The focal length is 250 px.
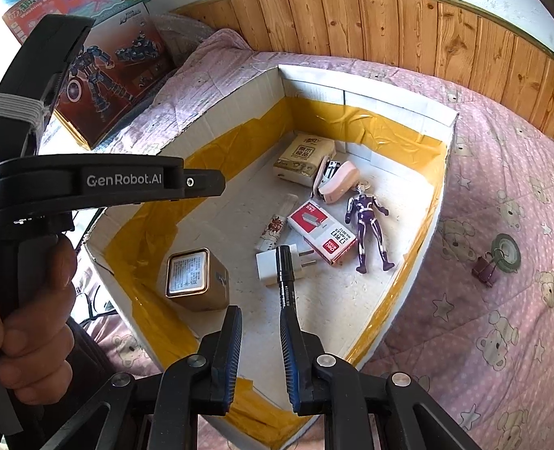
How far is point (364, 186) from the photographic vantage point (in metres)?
0.283

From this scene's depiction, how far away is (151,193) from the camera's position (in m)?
0.086

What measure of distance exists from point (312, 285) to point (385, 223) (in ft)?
0.354

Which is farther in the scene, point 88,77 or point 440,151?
point 88,77

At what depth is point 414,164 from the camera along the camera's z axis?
10.32 inches

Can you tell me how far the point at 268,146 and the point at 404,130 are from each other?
0.181 m

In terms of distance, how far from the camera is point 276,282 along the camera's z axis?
0.797 feet

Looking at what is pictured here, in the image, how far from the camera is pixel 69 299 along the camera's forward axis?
0.087 m

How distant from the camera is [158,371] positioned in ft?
0.699

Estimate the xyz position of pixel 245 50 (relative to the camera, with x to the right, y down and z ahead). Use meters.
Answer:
(-0.084, -0.542, 0.630)

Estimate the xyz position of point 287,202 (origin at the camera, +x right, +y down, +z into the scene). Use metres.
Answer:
(0.012, -0.026, 0.294)

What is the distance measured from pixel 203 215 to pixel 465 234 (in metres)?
0.320

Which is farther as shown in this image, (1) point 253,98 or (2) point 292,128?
(2) point 292,128

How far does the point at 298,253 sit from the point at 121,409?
0.669ft

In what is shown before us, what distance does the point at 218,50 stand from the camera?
61.2cm

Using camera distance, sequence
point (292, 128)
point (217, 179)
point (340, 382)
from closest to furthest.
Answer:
point (340, 382)
point (217, 179)
point (292, 128)

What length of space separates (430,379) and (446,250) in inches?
5.43

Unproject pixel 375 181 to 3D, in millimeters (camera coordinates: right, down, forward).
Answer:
(123, -56, 294)

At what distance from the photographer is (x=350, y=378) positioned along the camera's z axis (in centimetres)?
6.7

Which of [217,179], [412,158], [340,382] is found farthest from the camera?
[412,158]

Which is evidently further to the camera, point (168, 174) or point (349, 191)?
point (349, 191)

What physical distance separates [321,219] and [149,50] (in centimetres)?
82.5

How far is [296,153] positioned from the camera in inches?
12.18
